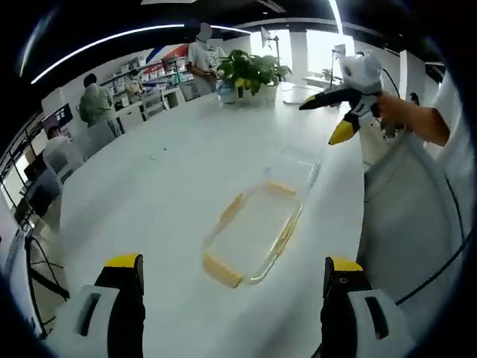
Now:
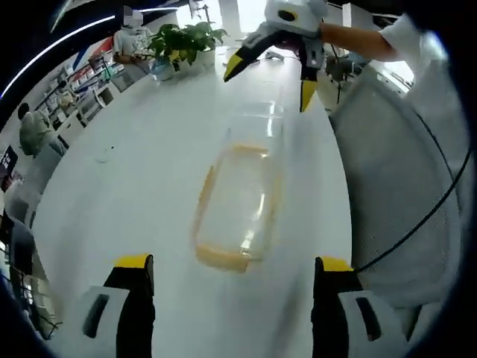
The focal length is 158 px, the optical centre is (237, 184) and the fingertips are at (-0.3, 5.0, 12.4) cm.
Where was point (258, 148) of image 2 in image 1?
[288, 189]
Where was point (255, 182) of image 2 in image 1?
[275, 217]
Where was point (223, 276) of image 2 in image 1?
[221, 289]
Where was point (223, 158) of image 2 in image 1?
[255, 190]
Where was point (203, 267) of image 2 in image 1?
[206, 277]
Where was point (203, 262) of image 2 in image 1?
[207, 273]
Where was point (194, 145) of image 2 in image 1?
[235, 171]
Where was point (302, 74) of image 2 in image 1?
[344, 118]
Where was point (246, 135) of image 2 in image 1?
[282, 176]
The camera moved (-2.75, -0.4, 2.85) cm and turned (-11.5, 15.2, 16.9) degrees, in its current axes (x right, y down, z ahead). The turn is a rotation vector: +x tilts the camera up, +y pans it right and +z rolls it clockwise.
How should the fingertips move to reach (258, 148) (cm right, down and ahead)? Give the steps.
In image 1: (288, 189)
Lens distortion: too large to triangulate
Depth by eye ~ 28.7 cm
Right of the camera ~ 4.1 cm
Down from the camera ~ -6.8 cm
Offset = (right, down, depth) - fingertips = (4.1, -6.8, 28.7) - (-0.3, 5.0, 12.4) = (4.4, -11.8, 16.3) cm
Between the fingers? no
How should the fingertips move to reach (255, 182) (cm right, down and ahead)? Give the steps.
In image 1: (275, 217)
Lens distortion: too large to triangulate
Depth by eye ~ 24.7 cm
Right of the camera = (x - centre x) * depth / focal length = (255 - 237) * 24.7 / 158 = 2.8 cm
Down from the camera = (y - centre y) * depth / focal length = (182 - 184) * 24.7 / 158 = -0.3 cm
Offset = (right, down, depth) - fingertips = (2.8, -0.3, 24.7) - (-0.3, 5.0, 12.4) = (3.1, -5.3, 12.3) cm
Between the fingers? no
